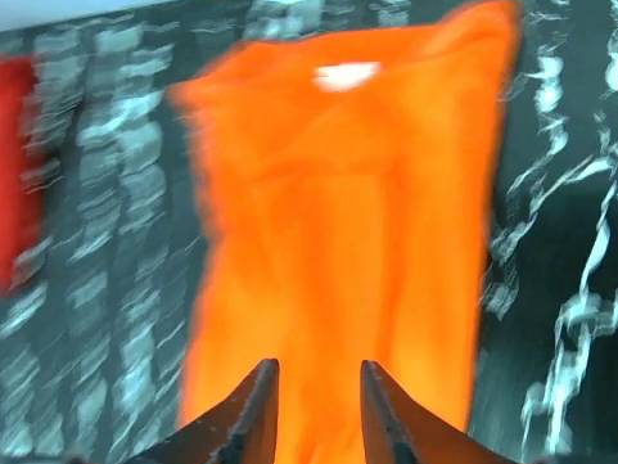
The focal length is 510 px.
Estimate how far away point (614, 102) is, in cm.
25.2
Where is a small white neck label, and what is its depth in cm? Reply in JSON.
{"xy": [337, 79], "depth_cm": 31.2}
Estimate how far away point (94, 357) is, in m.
0.431
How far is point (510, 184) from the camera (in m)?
0.276
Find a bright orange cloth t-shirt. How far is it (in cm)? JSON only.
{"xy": [346, 149], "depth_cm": 30.7}
